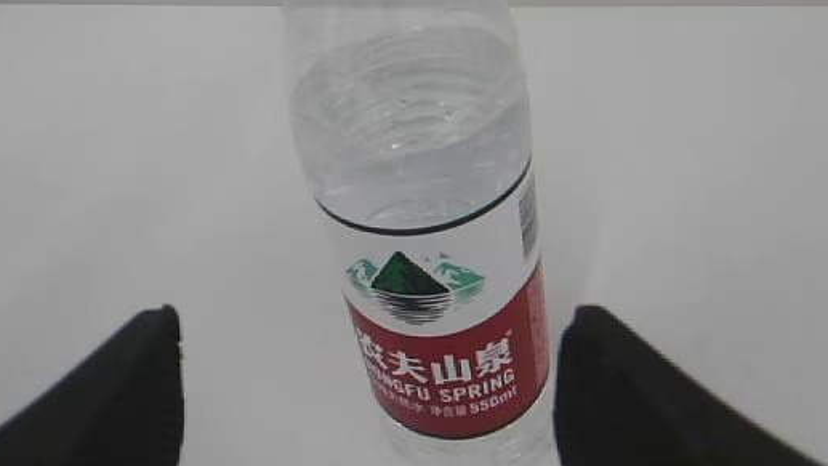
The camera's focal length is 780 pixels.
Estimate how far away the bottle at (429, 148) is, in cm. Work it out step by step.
True size ≈ 6.2 cm
Edge pixels: (300, 159), (530, 140)
Size in the image = √((530 − 300)² + (159 − 140)²) = 231 px
Distance = focal length × true size / size in the image = 780 × 6.2 / 231 = 20.9 cm
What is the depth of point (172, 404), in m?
0.112
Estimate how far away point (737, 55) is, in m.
0.445
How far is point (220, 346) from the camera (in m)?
0.352
